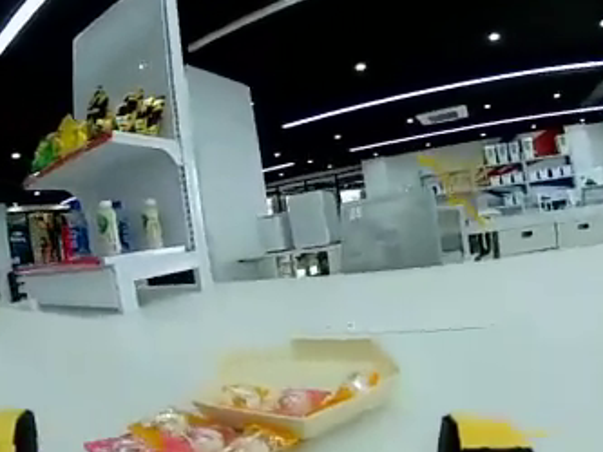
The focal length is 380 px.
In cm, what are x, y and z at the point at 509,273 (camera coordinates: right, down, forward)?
(49.9, 10.7, 80.9)

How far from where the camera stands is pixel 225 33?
9.937 ft

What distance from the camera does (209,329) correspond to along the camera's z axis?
72.0 cm

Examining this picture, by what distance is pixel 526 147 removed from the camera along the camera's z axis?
5.17m

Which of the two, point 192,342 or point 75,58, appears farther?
point 75,58

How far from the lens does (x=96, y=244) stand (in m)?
1.16

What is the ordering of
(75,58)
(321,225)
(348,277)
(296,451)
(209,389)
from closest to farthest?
(296,451) < (209,389) < (348,277) < (75,58) < (321,225)

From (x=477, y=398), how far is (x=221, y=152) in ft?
10.83

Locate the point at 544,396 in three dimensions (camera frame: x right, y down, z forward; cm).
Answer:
(22.8, 14.8, 27.1)

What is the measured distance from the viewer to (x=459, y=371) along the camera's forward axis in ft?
1.23

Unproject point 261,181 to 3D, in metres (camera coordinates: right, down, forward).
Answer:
(-0.400, -0.454, 3.880)

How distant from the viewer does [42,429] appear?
29.2 centimetres

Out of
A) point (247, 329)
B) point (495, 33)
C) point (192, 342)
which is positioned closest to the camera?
point (192, 342)

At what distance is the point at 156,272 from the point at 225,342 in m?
0.58

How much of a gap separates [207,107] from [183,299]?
2593 millimetres

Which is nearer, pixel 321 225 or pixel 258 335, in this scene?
pixel 258 335

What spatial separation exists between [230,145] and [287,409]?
342.1cm

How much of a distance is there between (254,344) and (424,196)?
1186 millimetres

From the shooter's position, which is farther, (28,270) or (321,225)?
(321,225)

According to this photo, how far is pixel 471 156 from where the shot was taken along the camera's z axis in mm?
5497

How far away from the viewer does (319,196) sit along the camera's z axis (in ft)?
8.95

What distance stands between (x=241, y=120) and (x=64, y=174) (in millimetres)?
2725

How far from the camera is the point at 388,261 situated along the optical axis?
1614 millimetres
